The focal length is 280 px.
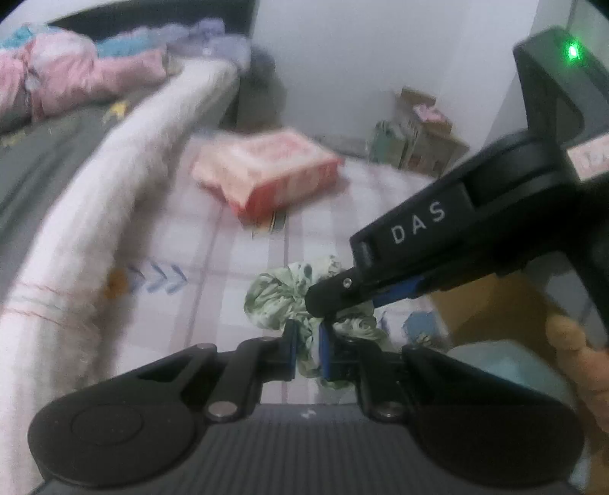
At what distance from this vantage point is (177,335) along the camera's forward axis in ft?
0.659

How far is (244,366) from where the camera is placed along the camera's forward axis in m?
0.079

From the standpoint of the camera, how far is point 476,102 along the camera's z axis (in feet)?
3.856

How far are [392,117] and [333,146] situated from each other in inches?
17.24

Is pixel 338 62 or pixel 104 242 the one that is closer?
pixel 104 242

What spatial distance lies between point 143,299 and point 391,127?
1.685m

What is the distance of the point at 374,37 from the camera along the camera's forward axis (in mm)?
1233

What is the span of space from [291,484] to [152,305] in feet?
0.708

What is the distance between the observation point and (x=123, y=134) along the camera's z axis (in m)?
0.302

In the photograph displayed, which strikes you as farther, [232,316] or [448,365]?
[232,316]

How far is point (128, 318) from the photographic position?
7.68 inches

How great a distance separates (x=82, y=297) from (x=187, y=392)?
0.165 meters

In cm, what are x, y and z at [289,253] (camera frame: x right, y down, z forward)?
(-1.9, -0.4, 29.2)

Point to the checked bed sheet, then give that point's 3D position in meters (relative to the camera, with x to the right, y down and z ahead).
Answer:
(236,244), at (-0.073, -0.014, 0.285)

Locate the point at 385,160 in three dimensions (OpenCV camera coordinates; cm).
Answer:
(45.4, -56.9, 154.1)

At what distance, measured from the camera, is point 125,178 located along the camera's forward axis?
23.9 cm

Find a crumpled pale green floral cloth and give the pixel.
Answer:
(274,301)

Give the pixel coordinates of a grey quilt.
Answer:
(42, 152)

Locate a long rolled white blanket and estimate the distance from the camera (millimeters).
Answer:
(114,198), 218 millimeters

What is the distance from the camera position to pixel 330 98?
1.531 m

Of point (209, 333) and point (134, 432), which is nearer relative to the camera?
point (134, 432)
